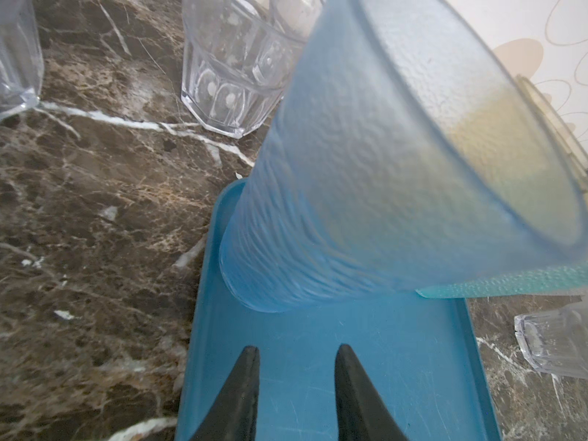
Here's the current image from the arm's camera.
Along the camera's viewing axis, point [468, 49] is 3 in out.
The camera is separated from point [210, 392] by 5 in.
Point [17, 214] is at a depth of 5 in.
